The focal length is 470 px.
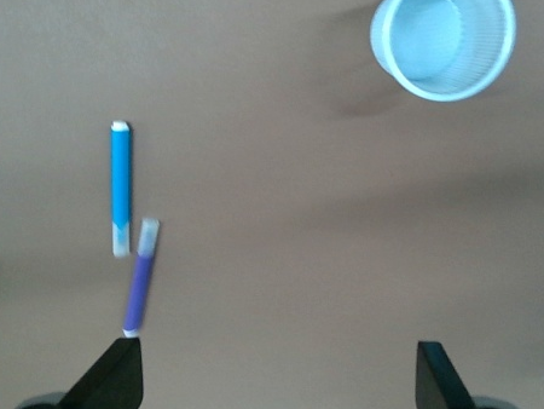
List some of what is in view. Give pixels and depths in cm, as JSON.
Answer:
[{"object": "blue cup", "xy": [444, 32], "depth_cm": 38.6}, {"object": "blue marker", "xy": [120, 185], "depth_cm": 45.9}]

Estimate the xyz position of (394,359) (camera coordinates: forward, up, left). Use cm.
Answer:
(50.7, -16.9, -13.4)

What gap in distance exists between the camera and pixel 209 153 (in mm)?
450

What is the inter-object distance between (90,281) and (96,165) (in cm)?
12.7

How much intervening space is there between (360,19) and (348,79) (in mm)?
52

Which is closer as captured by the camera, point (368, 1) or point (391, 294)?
point (368, 1)

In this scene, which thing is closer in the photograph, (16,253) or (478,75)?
(478,75)

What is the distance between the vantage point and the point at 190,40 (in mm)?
416

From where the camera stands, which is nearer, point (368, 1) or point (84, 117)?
point (368, 1)

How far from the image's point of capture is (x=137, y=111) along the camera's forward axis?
1.453 feet

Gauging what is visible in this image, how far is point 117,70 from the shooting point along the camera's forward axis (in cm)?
43.2

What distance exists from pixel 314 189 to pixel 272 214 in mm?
49

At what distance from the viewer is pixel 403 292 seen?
1.573 feet

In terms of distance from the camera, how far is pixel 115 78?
43.4cm

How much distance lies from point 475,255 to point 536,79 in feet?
0.589

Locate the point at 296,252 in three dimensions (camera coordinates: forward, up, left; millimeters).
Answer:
(475, -48, -26)

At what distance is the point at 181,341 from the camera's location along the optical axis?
524mm

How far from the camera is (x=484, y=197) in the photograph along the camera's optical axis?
1.436ft
